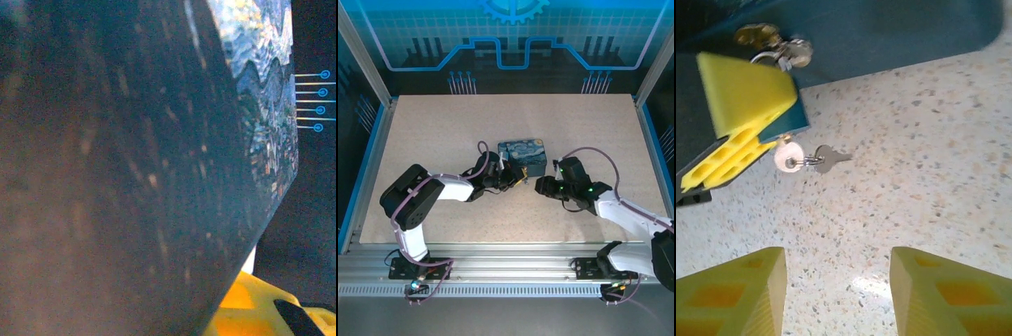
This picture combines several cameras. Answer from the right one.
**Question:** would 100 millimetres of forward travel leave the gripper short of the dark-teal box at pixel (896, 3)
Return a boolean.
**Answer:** false

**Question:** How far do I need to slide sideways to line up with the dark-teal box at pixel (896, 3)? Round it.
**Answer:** 0.02 metres right

